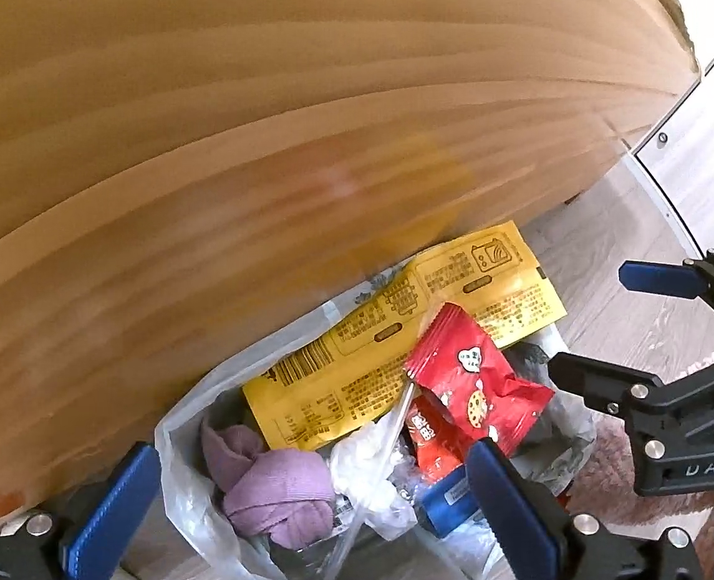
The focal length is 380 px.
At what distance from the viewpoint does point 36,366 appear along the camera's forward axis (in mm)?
92

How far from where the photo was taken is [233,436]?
8.45 inches

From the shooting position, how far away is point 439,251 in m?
0.249

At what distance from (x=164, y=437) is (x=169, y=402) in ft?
0.125

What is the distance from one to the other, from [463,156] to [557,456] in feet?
0.722

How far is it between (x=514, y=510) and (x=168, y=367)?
15.5 centimetres

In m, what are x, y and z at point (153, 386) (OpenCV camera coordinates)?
(-0.101, 0.047, 0.168)

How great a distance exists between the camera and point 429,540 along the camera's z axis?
0.226 meters

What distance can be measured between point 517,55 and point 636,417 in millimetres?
135

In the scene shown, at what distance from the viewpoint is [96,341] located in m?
0.108

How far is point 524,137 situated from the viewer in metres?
0.192

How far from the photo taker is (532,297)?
0.788ft

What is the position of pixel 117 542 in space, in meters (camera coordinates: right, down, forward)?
(-0.054, 0.057, 0.061)

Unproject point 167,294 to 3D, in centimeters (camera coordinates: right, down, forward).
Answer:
(-6.2, 0.0, 11.7)

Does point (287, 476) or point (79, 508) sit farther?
point (287, 476)

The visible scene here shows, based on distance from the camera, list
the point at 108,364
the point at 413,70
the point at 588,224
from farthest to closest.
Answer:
the point at 588,224
the point at 108,364
the point at 413,70

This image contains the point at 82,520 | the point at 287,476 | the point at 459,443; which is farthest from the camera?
the point at 459,443

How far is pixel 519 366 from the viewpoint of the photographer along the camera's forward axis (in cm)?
27.3

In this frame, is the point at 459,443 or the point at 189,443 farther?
the point at 459,443

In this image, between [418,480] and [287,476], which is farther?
[418,480]

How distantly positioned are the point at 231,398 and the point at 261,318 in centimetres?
7.3

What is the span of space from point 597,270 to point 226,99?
696 millimetres

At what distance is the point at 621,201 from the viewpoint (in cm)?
74.5
